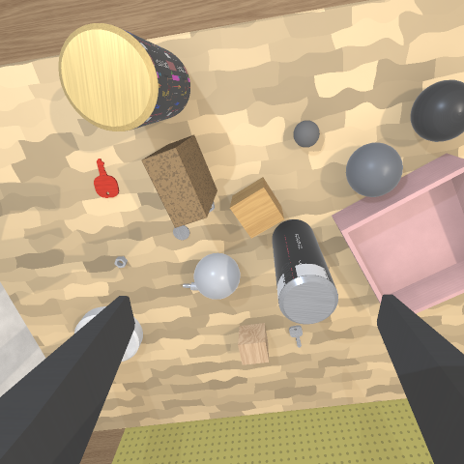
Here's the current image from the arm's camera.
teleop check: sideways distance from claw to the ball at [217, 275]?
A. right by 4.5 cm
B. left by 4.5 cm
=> B
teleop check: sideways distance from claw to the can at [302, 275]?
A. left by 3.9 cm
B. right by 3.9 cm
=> B
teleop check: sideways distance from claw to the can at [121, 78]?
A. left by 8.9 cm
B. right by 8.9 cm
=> A
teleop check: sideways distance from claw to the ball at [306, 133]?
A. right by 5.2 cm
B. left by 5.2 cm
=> A
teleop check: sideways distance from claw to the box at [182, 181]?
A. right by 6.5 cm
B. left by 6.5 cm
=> B
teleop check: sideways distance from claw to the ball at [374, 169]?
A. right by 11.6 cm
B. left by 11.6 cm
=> A
